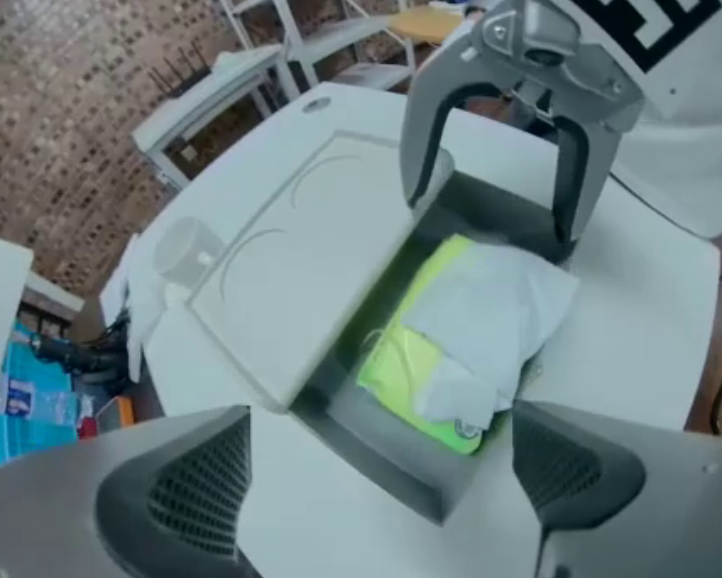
Question: Estimate the camera's range to the yellow-green pack at <410, 369>. [m]
Answer: 0.149

Question: Point to the white tissue.
Answer: <504, 328>

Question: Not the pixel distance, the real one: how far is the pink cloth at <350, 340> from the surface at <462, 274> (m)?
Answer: Pink cloth not found

